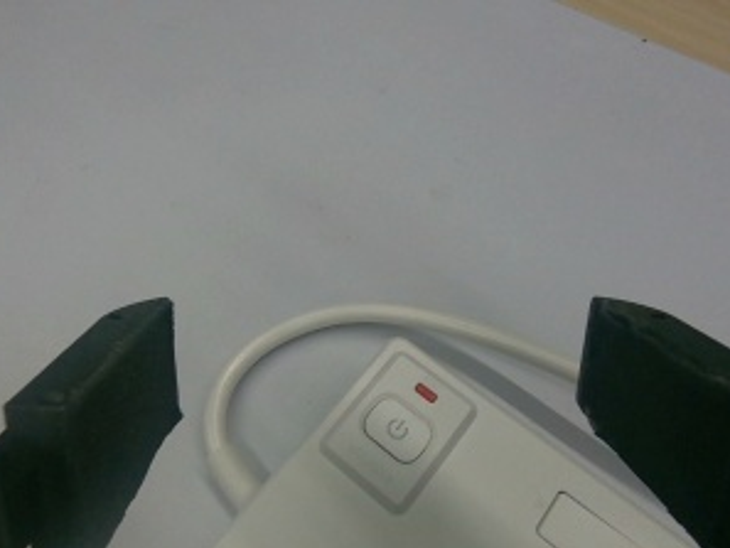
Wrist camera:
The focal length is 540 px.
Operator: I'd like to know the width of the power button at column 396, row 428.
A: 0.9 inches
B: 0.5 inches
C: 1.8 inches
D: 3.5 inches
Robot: B
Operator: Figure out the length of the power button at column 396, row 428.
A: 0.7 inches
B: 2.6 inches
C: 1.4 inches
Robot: A
